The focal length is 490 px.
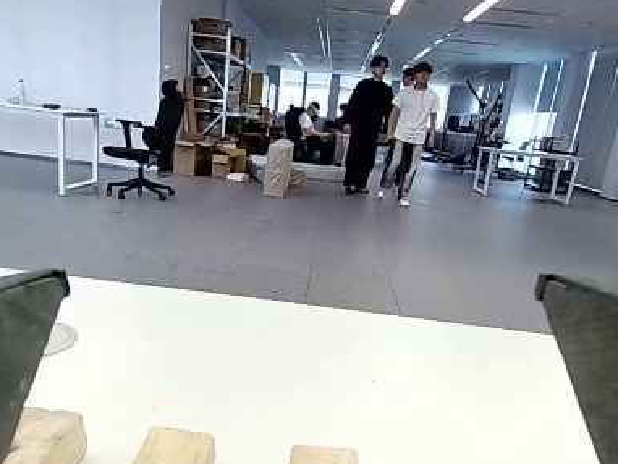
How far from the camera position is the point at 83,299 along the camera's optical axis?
446 mm

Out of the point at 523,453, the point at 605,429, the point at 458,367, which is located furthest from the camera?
the point at 458,367

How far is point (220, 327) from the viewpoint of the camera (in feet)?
1.370

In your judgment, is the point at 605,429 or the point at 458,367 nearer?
the point at 605,429

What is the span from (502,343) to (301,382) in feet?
0.694

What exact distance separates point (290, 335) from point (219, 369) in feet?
0.277

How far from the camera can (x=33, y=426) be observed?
0.765 ft

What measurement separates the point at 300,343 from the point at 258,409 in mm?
104

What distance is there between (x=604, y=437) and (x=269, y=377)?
0.962ft

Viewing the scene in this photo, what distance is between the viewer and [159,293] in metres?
0.482

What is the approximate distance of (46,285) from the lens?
84 mm

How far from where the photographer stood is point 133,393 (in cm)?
30.9

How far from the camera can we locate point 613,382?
0.233 feet

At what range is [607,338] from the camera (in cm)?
7.3

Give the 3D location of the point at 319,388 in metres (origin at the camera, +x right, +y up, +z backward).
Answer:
(0.007, -0.110, -0.340)

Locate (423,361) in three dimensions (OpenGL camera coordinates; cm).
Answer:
(9.3, -10.6, -39.6)

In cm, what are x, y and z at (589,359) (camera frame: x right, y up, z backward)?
(4.4, -2.0, -7.7)

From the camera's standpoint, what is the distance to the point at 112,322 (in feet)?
1.333

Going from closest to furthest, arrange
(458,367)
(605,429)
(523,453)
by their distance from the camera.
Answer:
1. (605,429)
2. (523,453)
3. (458,367)

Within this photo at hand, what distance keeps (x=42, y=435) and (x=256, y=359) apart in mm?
165

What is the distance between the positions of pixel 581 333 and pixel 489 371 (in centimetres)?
34.2

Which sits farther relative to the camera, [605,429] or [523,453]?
[523,453]
